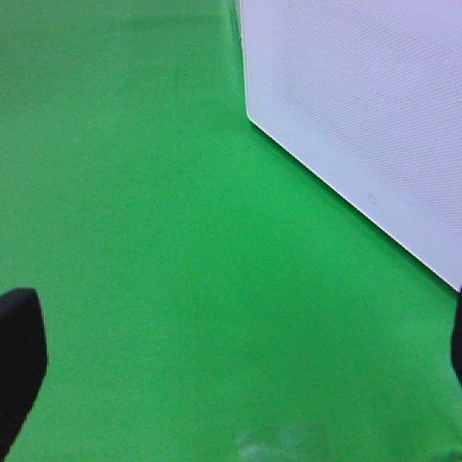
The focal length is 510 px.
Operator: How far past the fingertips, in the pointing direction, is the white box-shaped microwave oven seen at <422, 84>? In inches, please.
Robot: That'd be 8.9 in.
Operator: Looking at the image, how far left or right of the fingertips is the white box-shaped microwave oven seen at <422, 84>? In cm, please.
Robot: Should be 11.2 cm to the right.
